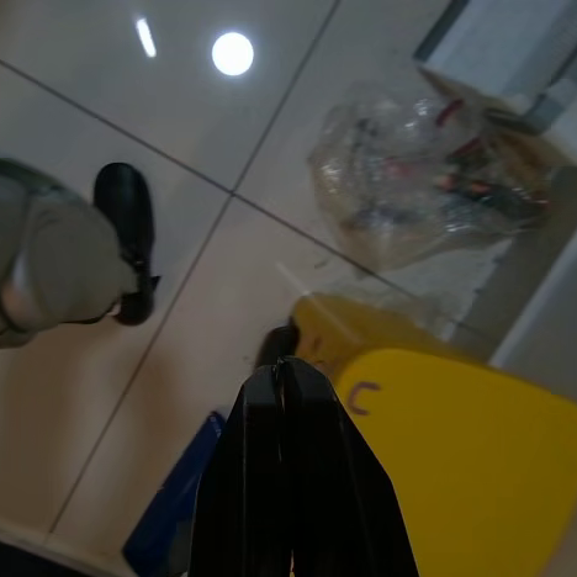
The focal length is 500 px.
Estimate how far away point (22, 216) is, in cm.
24.9
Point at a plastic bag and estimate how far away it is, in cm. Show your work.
Position in the image: (414, 181)
Endpoints: (316, 194), (501, 142)
Size in pixels = sqrt((501 - 316)**2 + (194 - 142)**2) = 192 px
Physical size ~ 22.3 cm
Distance = focal length * physical size / size in pixels = 500 * 22.3 / 192 = 58.1 cm
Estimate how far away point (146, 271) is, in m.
0.601
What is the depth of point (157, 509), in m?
0.704
